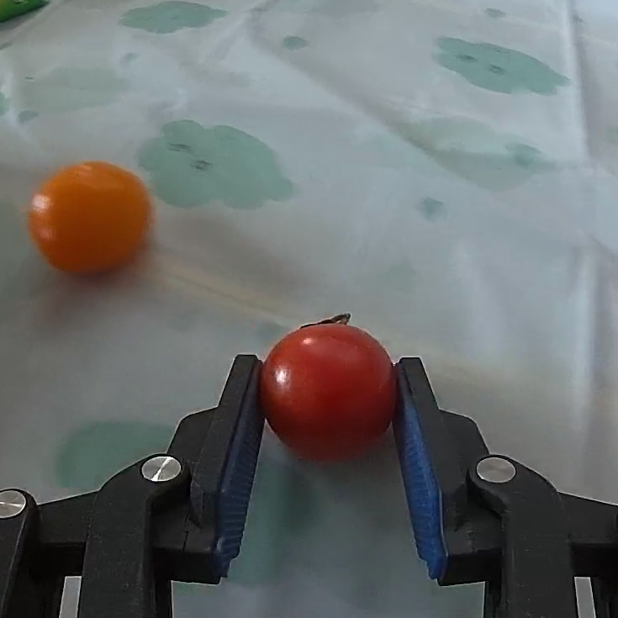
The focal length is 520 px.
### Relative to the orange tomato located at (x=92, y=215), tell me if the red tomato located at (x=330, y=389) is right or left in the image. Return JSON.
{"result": "right"}

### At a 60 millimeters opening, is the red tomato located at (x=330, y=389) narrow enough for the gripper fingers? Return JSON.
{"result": true}

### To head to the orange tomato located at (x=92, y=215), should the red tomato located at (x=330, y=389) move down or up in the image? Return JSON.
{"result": "up"}

